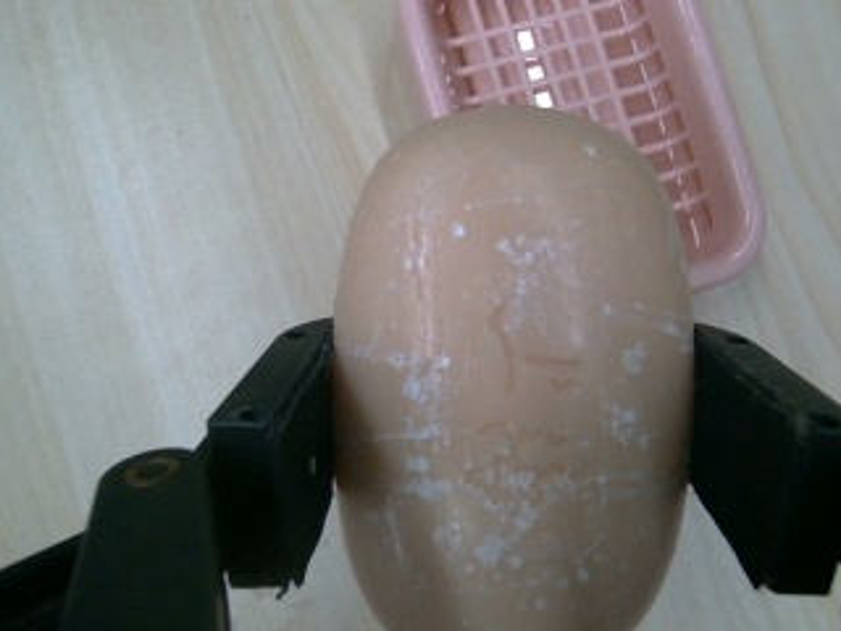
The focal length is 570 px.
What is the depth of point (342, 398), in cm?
7.8
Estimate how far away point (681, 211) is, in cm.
17.7
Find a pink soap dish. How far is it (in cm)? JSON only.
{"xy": [608, 59], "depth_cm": 17.7}
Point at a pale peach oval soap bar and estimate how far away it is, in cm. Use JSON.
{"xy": [511, 379], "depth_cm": 6.9}
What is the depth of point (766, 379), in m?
0.072
